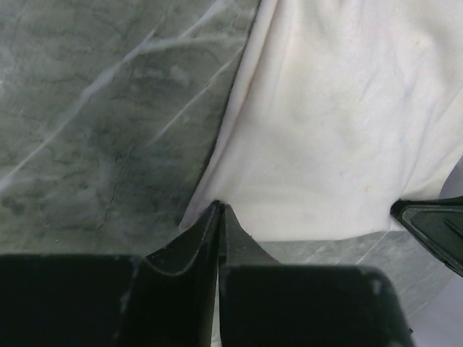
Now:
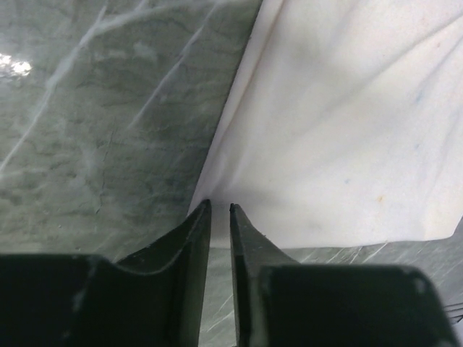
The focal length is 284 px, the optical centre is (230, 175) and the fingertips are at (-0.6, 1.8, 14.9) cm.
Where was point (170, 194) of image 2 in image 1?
[173, 213]
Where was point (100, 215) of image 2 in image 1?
[101, 231]
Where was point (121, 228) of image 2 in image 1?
[118, 247]
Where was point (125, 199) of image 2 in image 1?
[130, 216]
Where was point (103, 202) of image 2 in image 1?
[108, 218]
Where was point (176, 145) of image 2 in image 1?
[188, 165]
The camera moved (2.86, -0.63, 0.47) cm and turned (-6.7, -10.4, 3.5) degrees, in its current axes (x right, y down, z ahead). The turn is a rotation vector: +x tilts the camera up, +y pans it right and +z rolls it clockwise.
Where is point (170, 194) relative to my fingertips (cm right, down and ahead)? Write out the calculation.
In image 1: (173, 213)
Lens distortion: small
Corrected for the turn = (173, 213) rotated by (6.7, 10.4, -3.5) degrees = (227, 181)
Shift in x = 227 - 170 = 57 px
Pixels from centre = 227 - 230 = -3 px
Depth = (focal length * move right - pixels from centre * move ahead) / shift = (284 * 2.86 - (-3) * 0.47) / 57 = (812.24 - (-1.41)) / 57 = 813.65 / 57 = 14.3 cm
Right of the camera = (x - centre x) * depth / focal length = (170 - 230) * 14.3 / 284 = -3.0 cm
Down from the camera = (y - centre y) * depth / focal length = (194 - 175) * 14.3 / 284 = 1.0 cm
From the fingertips = (right, down, depth) - fingertips = (-3.0, 1.0, 14.3) - (-0.6, 1.8, 14.9) = (-2.4, -0.8, -0.6) cm
If I closed now, would that point be between the fingertips? maybe
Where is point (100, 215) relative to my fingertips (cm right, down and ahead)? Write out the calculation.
In image 1: (101, 231)
Lens distortion: small
Corrected for the turn = (101, 231) rotated by (6.7, 10.4, -3.5) degrees = (163, 200)
Shift in x = 163 - 100 = 63 px
Pixels from centre = 163 - 230 = -67 px
Depth = (focal length * move right - pixels from centre * move ahead) / shift = (284 * 2.86 - (-67) * 0.47) / 63 = (812.24 - (-31.49)) / 63 = 843.73 / 63 = 13.4 cm
Right of the camera = (x - centre x) * depth / focal length = (100 - 230) * 13.4 / 284 = -6.1 cm
Down from the camera = (y - centre y) * depth / focal length = (215 - 175) * 13.4 / 284 = 1.9 cm
From the fingertips = (right, down, depth) - fingertips = (-6.1, 1.9, 13.4) - (-0.6, 1.8, 14.9) = (-5.5, 0.1, -1.5) cm
If I closed now, would that point be between the fingertips? no
